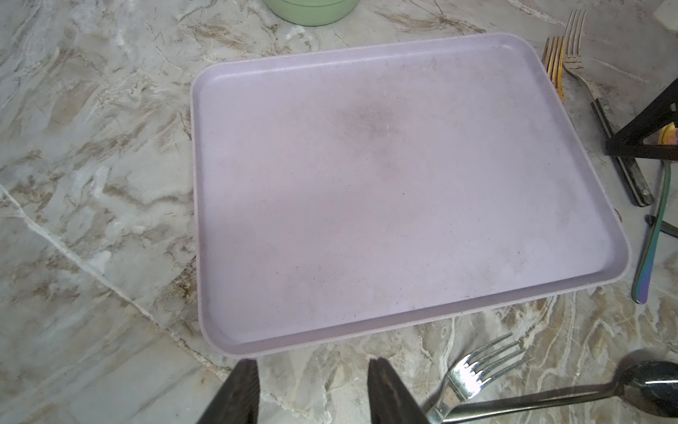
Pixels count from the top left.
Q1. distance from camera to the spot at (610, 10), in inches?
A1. 15.0

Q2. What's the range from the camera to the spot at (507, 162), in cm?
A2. 29.1

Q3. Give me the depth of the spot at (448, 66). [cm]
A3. 32.0

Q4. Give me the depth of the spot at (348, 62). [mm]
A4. 306

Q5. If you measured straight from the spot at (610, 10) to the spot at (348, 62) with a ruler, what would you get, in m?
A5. 0.355

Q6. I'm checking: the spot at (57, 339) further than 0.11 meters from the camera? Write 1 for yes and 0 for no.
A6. 1

